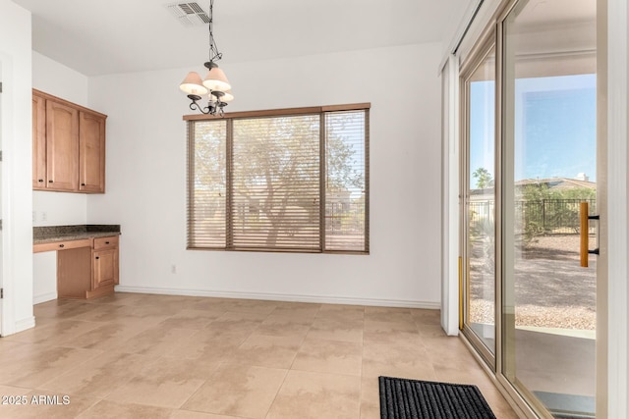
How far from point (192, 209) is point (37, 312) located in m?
2.10

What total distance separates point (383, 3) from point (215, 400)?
370cm

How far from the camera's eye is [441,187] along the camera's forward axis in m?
3.14

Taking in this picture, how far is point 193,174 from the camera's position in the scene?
434cm

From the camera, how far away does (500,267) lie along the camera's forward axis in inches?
80.7

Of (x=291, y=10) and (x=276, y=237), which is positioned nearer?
(x=291, y=10)

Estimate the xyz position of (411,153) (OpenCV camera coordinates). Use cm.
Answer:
(120, -69, 374)

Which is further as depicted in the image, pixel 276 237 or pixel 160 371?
pixel 276 237

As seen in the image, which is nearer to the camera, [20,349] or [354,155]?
[20,349]

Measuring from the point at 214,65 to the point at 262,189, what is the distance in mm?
1866

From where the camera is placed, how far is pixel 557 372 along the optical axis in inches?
61.9

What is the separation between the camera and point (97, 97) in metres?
4.63

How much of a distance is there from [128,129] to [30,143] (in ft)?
4.75

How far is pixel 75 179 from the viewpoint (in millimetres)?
4098

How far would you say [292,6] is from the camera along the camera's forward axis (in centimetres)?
303

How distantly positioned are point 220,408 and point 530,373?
6.09 ft

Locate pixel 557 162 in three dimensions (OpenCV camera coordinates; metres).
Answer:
(1.25, -0.24, 1.55)

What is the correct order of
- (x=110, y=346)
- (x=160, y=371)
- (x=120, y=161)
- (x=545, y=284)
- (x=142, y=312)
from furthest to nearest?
(x=120, y=161) > (x=142, y=312) > (x=110, y=346) > (x=160, y=371) > (x=545, y=284)

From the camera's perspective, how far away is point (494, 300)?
219cm

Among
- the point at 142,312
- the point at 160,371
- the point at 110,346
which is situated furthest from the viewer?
the point at 142,312

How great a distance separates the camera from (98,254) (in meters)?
4.16

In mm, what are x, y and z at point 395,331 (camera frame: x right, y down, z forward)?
(816, 1227, 3039)

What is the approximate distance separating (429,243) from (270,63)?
3.18 meters
